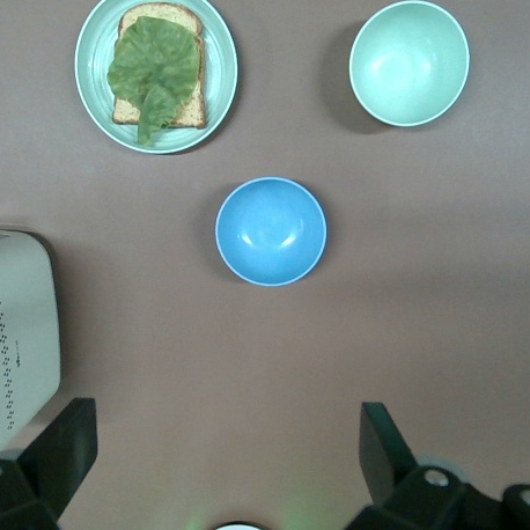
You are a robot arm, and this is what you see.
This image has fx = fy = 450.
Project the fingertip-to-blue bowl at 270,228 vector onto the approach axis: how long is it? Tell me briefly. 44.0 centimeters from the fingertips.
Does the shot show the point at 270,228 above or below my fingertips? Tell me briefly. In the shot, the point at 270,228 is above the fingertips.
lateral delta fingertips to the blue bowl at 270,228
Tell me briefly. Best guess: 2.7 centimeters to the right.
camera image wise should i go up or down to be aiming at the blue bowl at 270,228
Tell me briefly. Direction: up.
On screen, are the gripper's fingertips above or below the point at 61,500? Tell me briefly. The gripper's fingertips appear above the point at 61,500 in the picture.
